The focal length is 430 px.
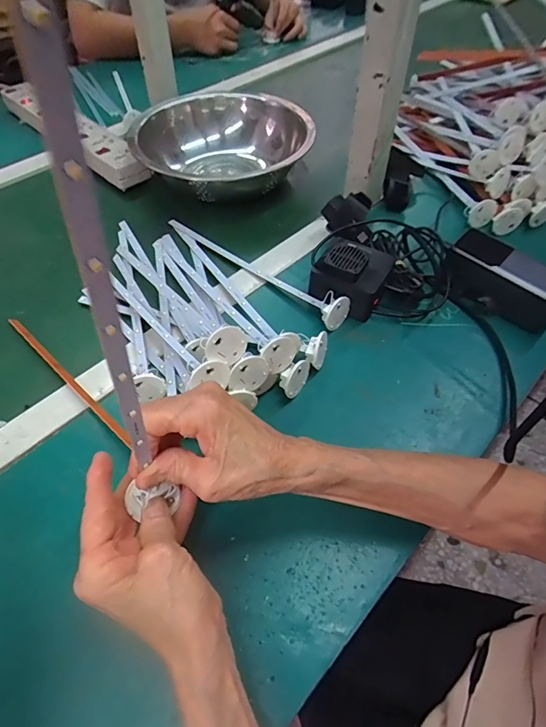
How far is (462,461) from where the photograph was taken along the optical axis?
1.084 feet

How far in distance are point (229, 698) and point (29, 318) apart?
0.433 m

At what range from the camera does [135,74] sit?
906 millimetres

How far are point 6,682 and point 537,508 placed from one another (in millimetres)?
388

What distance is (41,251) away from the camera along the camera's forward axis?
0.577 m

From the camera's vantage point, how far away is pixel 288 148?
652 millimetres

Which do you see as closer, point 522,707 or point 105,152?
point 522,707

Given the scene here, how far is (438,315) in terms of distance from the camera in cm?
49.7

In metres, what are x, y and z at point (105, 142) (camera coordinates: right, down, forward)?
(-0.262, -0.345, 0.673)

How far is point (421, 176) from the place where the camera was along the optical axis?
2.148ft

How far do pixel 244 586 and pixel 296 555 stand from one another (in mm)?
47

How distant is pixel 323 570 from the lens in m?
0.335

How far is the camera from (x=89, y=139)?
26.59 inches

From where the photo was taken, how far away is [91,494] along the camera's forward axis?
0.280m

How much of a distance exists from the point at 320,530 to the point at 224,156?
59.8cm

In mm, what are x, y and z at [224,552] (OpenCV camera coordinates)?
(-38, 148, 338)

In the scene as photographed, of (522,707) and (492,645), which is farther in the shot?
(492,645)

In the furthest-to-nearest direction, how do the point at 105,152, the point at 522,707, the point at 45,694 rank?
the point at 105,152
the point at 522,707
the point at 45,694

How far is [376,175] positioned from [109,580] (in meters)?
0.565

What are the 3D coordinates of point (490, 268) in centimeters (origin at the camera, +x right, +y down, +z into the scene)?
(24.0, -10.4, 47.6)

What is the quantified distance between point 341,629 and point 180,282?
15.27 inches

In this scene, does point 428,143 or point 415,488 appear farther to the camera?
point 428,143

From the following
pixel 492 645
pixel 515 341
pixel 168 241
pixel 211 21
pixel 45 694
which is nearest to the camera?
pixel 45 694
